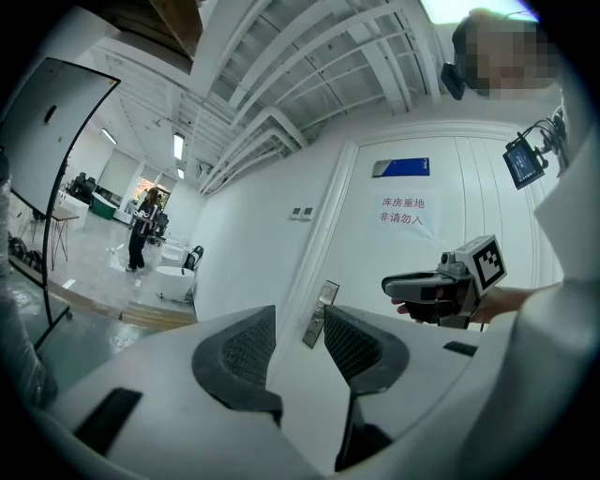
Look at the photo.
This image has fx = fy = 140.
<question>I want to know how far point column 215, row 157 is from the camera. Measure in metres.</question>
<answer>It's roughly 2.537 m from the lens.</answer>
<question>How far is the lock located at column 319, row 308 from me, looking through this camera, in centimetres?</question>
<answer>Roughly 62.3 cm.</answer>
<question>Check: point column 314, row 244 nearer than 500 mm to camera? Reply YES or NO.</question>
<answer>NO.</answer>
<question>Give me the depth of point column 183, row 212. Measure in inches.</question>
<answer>It's roughly 158.0 in from the lens.</answer>
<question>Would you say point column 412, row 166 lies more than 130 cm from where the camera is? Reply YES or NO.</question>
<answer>NO.</answer>
